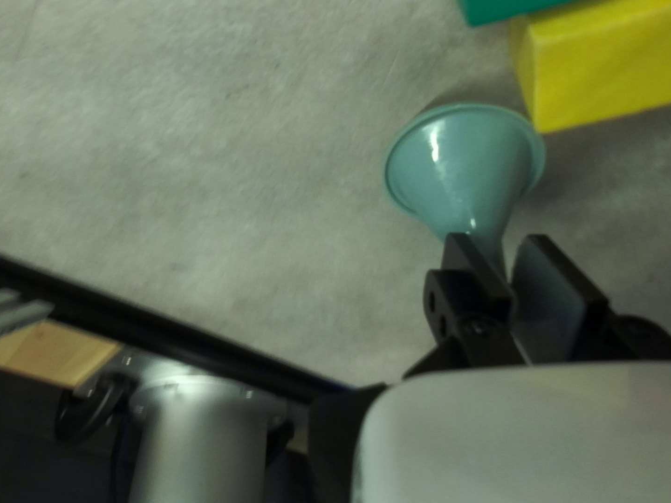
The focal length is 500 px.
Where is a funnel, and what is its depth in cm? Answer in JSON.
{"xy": [467, 154], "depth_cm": 16.0}
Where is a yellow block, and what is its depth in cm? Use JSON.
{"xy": [603, 51], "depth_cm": 13.3}
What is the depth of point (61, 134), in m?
0.204
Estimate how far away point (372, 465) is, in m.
0.071
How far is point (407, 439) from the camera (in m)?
0.071
